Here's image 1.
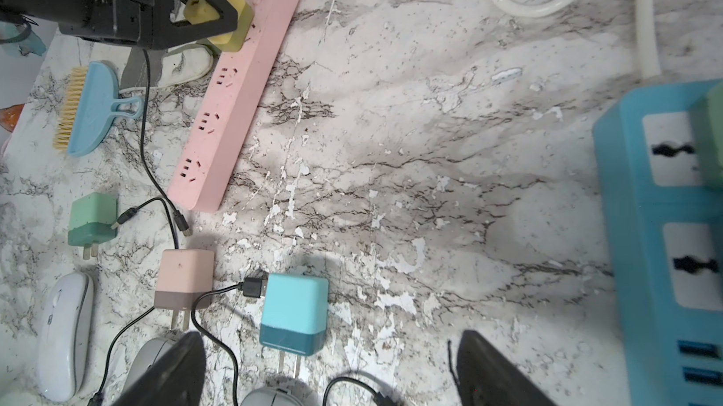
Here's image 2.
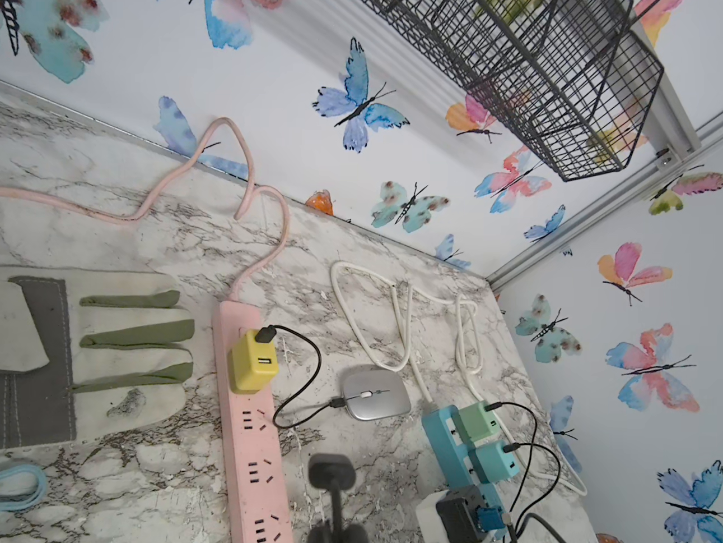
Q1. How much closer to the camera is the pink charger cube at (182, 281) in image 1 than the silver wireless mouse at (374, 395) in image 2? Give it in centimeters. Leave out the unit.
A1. 21.9

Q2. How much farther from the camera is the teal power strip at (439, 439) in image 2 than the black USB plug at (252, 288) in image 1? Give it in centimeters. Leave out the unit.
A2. 26.9

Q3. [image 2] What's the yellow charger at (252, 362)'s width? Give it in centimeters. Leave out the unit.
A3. 4.5

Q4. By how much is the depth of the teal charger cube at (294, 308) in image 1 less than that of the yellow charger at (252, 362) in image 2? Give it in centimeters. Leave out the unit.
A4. 11.4

